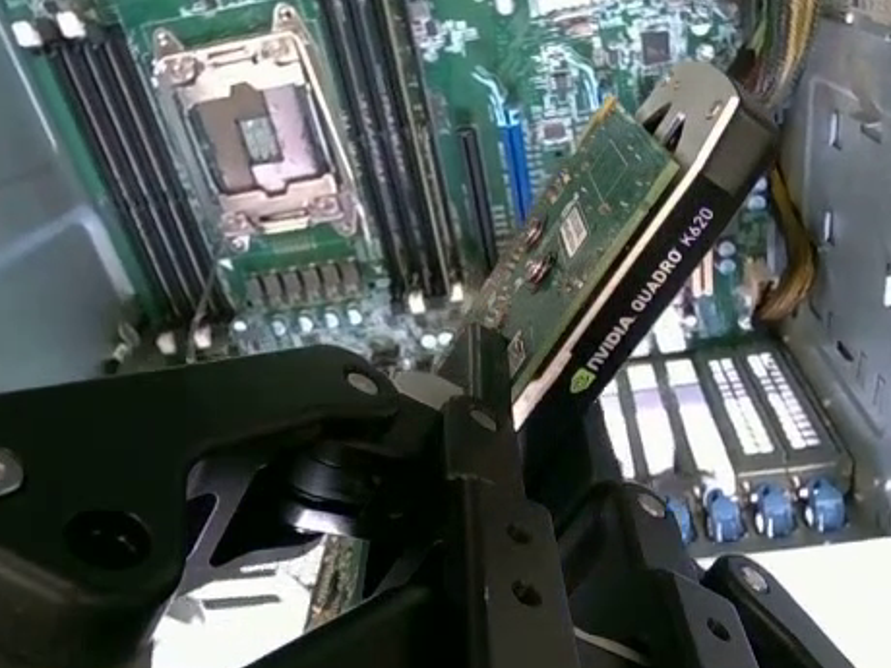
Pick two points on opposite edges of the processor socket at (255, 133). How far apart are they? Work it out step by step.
Real size ≈ 8.6 cm
Opposite edges: (229, 40), (283, 232)
Apparent size = √((283 - 229)² + (232 - 40)²) = 199 px
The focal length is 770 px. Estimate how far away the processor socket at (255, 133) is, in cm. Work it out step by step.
Distance from the camera = focal length × real size / apparent size = 770 × 8.6 / 199 = 33.3 cm
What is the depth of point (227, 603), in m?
0.332
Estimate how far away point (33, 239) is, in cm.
33.2
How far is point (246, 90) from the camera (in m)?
0.339
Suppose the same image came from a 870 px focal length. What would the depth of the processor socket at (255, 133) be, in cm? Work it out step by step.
Distance from the camera = focal length × real size / apparent size = 870 × 8.6 / 199 = 37.6 cm
